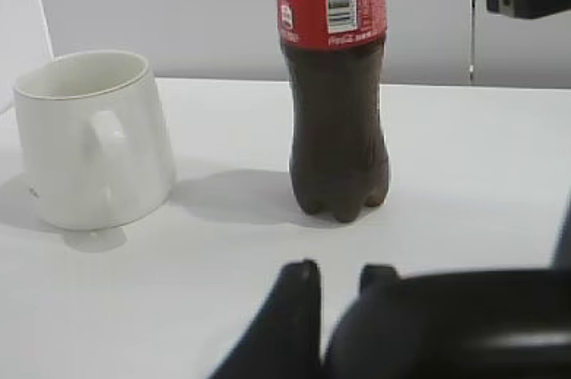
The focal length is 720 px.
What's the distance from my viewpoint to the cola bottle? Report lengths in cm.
Its depth is about 40.2 centimeters.
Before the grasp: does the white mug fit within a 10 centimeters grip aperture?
Yes
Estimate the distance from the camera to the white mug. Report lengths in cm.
About 41.0 centimeters.
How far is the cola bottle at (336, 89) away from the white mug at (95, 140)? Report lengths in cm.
14.0 centimeters or so.
